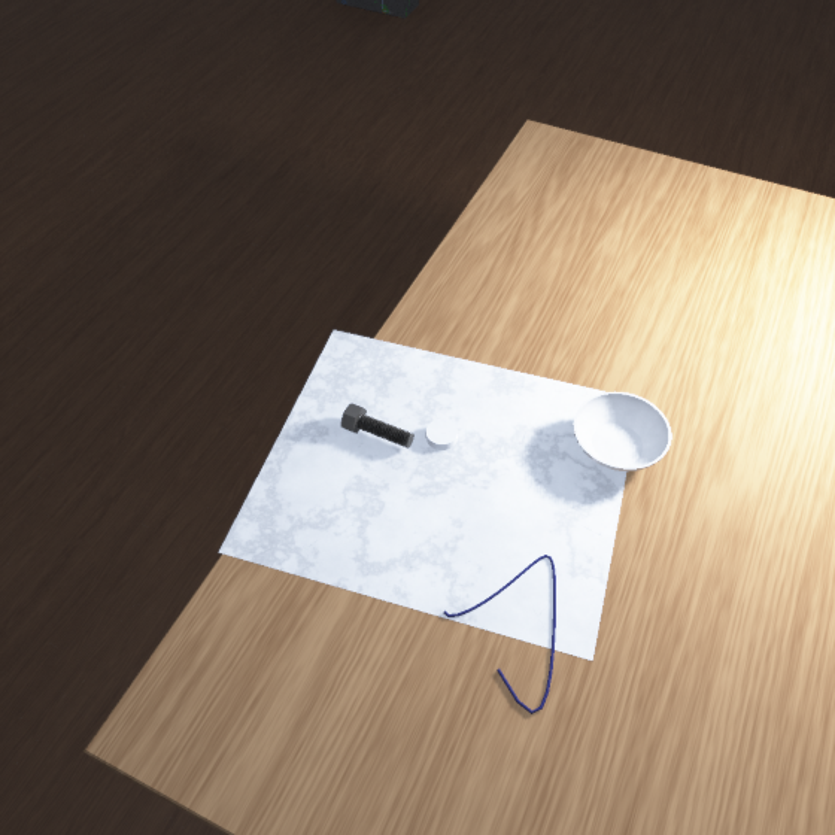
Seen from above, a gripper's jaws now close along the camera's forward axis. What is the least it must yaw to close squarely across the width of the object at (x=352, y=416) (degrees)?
26 deg.
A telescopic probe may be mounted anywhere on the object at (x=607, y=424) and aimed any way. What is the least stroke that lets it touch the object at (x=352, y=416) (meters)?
0.186 m.
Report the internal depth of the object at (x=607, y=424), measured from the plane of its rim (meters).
0.029 m.
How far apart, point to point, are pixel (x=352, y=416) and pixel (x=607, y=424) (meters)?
0.308 m.
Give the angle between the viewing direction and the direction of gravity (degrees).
38 deg.
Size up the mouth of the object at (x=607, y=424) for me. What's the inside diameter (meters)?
0.107 m.
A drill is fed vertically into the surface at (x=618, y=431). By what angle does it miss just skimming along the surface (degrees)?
89 deg.
